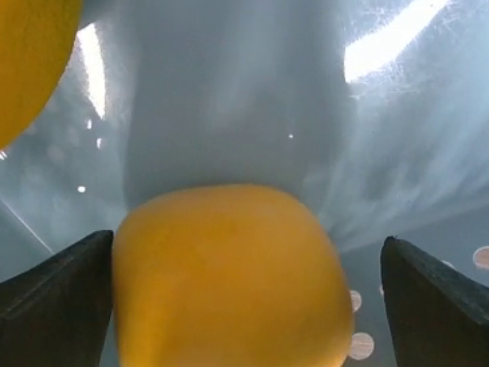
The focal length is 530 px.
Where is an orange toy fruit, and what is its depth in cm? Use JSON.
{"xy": [235, 316], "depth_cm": 11.8}
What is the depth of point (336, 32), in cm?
13.4
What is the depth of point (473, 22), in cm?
13.5
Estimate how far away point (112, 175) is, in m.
0.159
